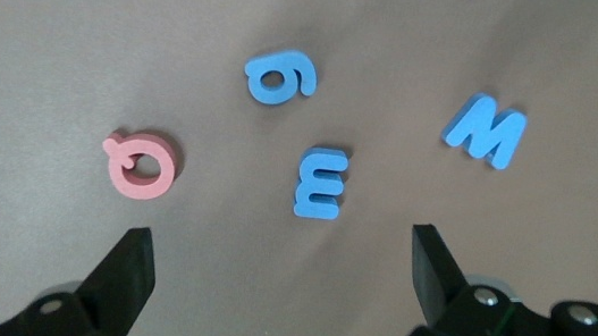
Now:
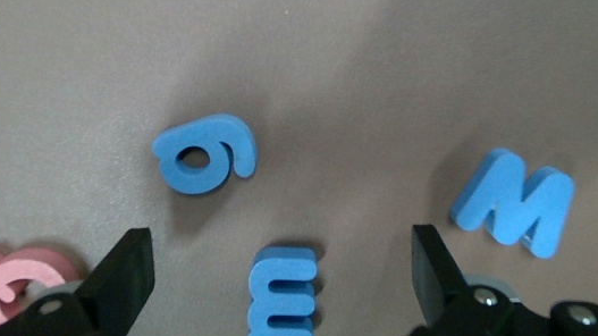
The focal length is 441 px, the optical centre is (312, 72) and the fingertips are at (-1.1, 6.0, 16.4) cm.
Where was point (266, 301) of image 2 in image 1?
[310, 183]
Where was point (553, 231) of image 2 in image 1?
[508, 151]
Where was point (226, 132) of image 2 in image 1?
[298, 62]
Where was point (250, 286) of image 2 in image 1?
[300, 172]
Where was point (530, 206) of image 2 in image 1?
[495, 133]
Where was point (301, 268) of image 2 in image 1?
[337, 162]
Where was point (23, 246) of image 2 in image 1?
[138, 132]
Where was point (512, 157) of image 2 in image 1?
[487, 99]
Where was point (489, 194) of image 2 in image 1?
[470, 123]
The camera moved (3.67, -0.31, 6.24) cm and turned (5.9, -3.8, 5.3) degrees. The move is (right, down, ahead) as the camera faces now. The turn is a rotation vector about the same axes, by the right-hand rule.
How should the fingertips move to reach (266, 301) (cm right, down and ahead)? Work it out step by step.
In image 1: (310, 183)
Lens distortion: small
With the camera's turn undone = (310, 183) rotated by (-5.9, 3.8, -5.3) degrees = (352, 231)
Shift in x = 352 - 266 = 86 px
Pixels from centre = 352 - 312 = 40 px
Depth = (focal length * move right - pixels from centre * move ahead) / shift = (441 * 3.67 - 40 * 6.24) / 86 = (1618.47 - 249.6) / 86 = 1368.87 / 86 = 15.9 cm
Right of the camera = (x - centre x) * depth / focal length = (266 - 312) * 15.9 / 441 = -1.7 cm
Down from the camera = (y - centre y) * depth / focal length = (301 - 72) * 15.9 / 441 = 8.3 cm
From the fingertips = (right, down, depth) - fingertips = (-1.7, 8.3, 15.9) - (-1.1, 6.0, 16.4) = (-0.6, 2.3, -0.5) cm
Would closing now pinch that exact spot? no
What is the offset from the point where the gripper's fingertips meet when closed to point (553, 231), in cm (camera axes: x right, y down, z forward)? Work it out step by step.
In image 1: (508, 151)
Lens distortion: small
With the camera's turn undone = (508, 151) rotated by (-5.9, 3.8, -5.3) degrees = (558, 181)
Shift in y = 181 - 231 = -50 px
Pixels from centre = 181 - 72 = 109 px
Depth = (focal length * move down - pixels from centre * move ahead) / shift = (441 * (-0.31) - 109 * 6.24) / (-50) = (-136.71 - 680.16) / (-50) = -816.87 / (-50) = 16.3 cm
Right of the camera = (x - centre x) * depth / focal length = (553 - 312) * 16.3 / 441 = 8.9 cm
Down from the camera = (y - centre y) * depth / focal length = (231 - 72) * 16.3 / 441 = 5.9 cm
From the fingertips = (right, down, depth) - fingertips = (8.9, 5.9, 16.3) - (-1.1, 6.0, 16.4) = (10.0, -0.1, -0.1) cm
Would closing now pinch that exact spot? no
